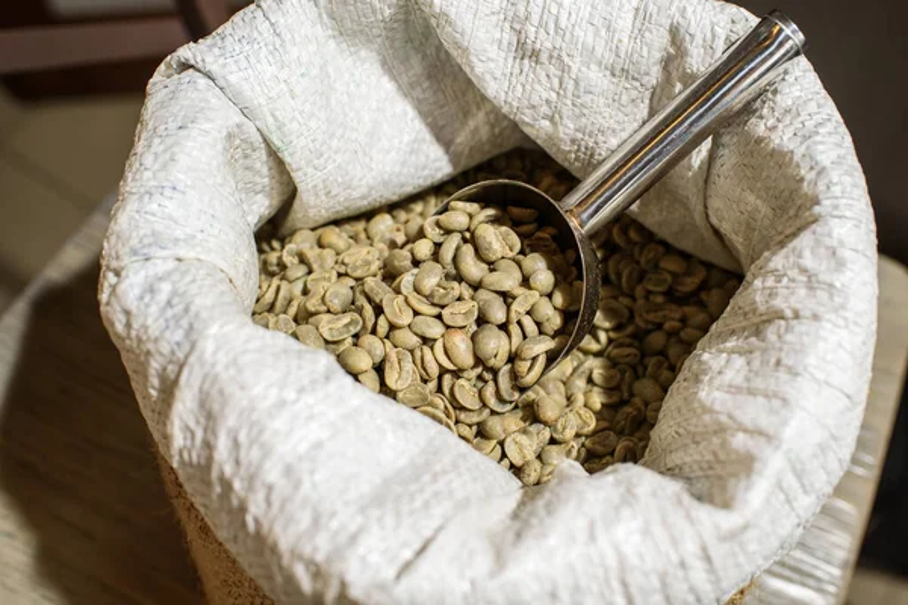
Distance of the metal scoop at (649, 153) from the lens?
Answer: 14.0in
